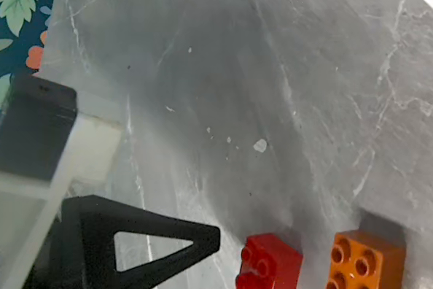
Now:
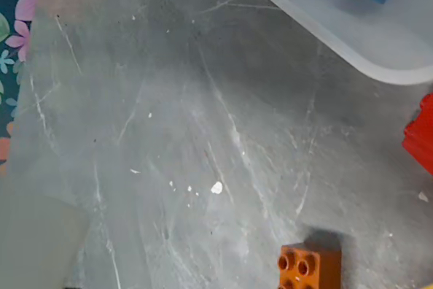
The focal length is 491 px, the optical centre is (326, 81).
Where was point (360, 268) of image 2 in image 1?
[428, 276]
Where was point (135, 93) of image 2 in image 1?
[175, 22]
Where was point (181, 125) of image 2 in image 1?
[225, 67]
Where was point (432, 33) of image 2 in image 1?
out of view
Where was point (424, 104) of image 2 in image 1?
out of view
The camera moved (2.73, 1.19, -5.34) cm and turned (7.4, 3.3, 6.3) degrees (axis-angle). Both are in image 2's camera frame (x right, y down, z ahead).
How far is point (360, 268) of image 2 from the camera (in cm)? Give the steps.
Same point in image 1: (428, 276)
Lens distortion: small, but non-square pixels can throw off triangulation
Depth ≈ 27.6 cm
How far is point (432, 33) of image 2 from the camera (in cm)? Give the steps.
Same point in image 1: out of view, so can't triangulate
Depth ≈ 26.1 cm
